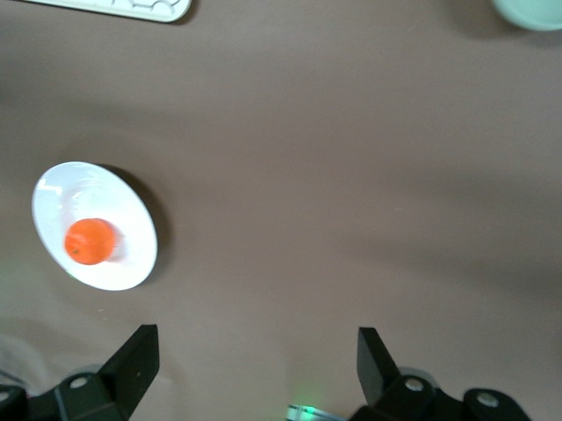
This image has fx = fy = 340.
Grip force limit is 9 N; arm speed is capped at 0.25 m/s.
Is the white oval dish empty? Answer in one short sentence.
No, it has a round orange item on it.
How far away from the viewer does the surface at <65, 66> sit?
Close to 0.485 m.
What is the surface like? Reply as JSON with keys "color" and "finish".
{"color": "greyish brown", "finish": "smooth, slightly shiny"}
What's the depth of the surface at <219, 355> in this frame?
Looks like 0.617 m.
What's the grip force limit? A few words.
9 N
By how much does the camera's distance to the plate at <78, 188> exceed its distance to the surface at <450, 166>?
It's 0.127 m farther away.
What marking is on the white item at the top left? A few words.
Thin dark angular lines
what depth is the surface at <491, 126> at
I'd say 0.389 m.
